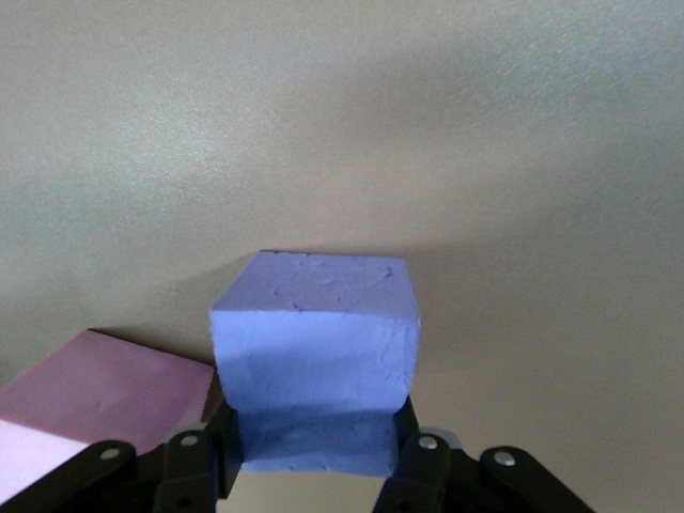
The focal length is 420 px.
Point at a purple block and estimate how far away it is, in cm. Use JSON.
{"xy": [316, 331], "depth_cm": 12.1}
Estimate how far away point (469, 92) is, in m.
0.156
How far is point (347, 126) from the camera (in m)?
0.161
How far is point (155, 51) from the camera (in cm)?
15.5
